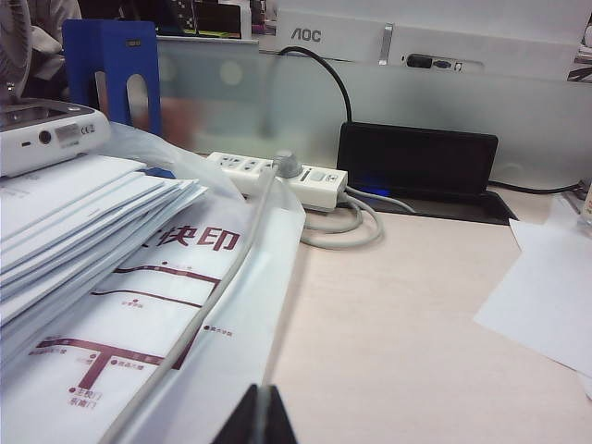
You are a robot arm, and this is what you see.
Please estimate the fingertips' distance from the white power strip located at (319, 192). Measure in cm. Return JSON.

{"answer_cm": 42.8}

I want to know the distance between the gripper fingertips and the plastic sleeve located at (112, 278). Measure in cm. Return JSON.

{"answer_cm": 28.6}

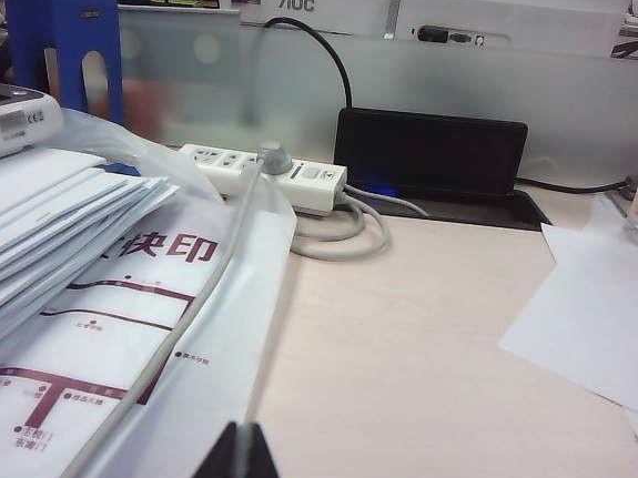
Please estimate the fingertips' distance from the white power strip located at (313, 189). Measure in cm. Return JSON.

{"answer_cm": 42.8}

